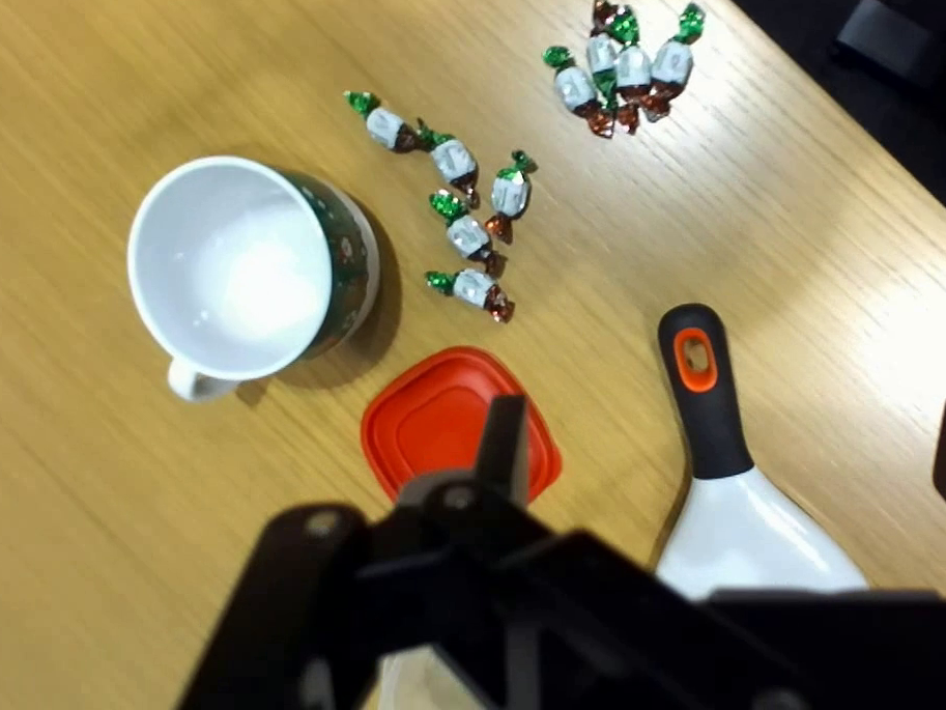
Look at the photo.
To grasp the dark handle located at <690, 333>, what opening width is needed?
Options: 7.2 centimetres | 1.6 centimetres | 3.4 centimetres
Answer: 3.4 centimetres
